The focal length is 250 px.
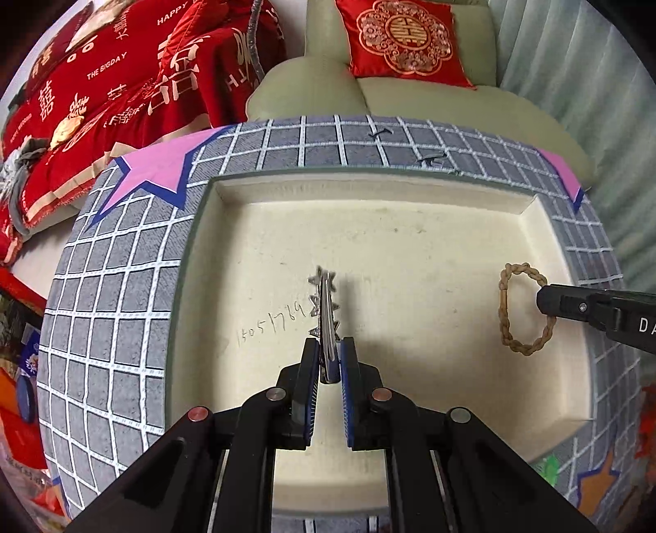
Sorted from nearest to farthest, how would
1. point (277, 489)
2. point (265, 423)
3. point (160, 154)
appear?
point (265, 423), point (277, 489), point (160, 154)

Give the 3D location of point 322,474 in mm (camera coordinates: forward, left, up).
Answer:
(116, 5, -114)

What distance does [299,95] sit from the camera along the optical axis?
39.6cm

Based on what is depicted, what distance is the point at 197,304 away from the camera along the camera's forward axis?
146 millimetres

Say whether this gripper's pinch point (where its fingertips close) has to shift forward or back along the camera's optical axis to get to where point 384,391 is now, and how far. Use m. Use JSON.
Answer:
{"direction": "back", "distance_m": 0.054}

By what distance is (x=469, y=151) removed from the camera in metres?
0.238

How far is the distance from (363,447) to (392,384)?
3.24 inches

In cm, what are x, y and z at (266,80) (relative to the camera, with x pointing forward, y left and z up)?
(42.0, 14.4, 44.3)

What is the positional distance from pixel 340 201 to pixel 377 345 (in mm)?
113

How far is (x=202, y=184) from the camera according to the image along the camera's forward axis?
0.209 metres

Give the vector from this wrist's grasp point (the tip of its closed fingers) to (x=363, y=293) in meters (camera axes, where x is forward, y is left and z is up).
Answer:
(0.032, -0.021, 0.026)

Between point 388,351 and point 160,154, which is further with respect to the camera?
point 160,154

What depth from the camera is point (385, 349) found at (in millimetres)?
148

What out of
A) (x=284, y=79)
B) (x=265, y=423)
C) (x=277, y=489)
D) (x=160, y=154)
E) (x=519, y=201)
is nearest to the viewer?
(x=265, y=423)

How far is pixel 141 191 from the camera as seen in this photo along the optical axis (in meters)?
0.211

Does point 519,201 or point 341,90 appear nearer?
point 519,201

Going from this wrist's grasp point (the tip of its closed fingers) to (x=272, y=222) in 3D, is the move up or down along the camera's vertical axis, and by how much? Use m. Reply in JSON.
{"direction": "up", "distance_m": 0.079}

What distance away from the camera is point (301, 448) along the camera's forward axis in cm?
6.2

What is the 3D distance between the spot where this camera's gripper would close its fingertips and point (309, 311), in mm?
34

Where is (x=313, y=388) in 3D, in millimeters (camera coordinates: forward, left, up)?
(82, 6, -37)

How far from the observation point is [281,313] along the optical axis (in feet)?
0.512

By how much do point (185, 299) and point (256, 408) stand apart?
0.098 metres

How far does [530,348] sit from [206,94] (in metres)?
0.770

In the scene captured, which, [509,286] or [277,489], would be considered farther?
[509,286]

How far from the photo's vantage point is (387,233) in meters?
0.182

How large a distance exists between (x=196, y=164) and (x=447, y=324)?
27.9 centimetres

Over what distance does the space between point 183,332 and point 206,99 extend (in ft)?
2.125
